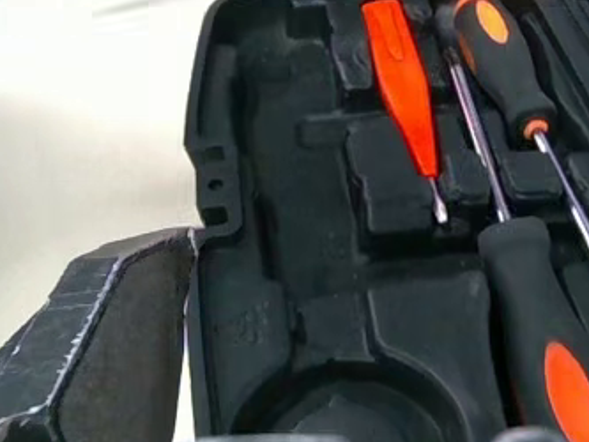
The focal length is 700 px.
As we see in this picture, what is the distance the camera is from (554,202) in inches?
8.54

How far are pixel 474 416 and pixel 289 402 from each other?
48 mm

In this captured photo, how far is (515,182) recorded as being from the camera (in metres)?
0.218

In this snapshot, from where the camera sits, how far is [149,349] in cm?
8.0

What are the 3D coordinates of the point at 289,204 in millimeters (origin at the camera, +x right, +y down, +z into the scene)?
(-1, -6, 236)

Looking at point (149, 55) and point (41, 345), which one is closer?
point (41, 345)

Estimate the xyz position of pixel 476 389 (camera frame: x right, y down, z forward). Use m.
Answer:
(0.046, 0.042, 0.171)

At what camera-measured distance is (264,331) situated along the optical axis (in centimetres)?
18.9

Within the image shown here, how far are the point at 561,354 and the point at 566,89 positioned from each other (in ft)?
0.374

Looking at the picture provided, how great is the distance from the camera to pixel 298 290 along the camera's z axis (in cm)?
20.9

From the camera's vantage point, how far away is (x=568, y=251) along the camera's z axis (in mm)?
209

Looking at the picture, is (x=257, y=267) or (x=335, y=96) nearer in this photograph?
(x=257, y=267)

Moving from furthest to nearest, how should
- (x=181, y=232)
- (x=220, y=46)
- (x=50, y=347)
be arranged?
(x=220, y=46) > (x=181, y=232) > (x=50, y=347)

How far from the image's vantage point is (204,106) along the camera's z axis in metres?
0.244

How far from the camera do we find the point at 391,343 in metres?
0.183

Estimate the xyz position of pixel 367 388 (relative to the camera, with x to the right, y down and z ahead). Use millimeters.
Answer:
(19, 43, 182)

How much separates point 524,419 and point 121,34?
0.244m

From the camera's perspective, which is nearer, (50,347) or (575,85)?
(50,347)

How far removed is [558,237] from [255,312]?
3.78 inches

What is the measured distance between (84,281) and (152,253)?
0.042 ft

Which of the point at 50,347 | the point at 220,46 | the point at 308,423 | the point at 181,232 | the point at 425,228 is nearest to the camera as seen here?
the point at 50,347

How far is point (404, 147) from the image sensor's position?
0.233 meters

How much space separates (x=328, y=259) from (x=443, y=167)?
0.049m
